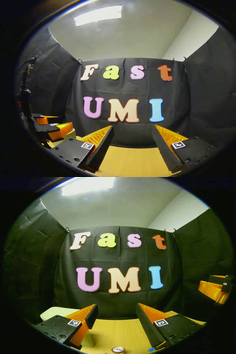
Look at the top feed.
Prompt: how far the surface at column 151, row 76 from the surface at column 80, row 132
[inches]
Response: 52.7 inches

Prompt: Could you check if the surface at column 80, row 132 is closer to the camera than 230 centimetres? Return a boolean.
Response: true

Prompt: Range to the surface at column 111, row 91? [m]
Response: 1.033 metres

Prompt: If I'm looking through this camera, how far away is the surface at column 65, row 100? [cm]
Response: 114.9 centimetres

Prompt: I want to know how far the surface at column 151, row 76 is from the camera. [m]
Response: 0.956 metres

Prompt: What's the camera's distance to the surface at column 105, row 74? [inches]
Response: 46.4 inches

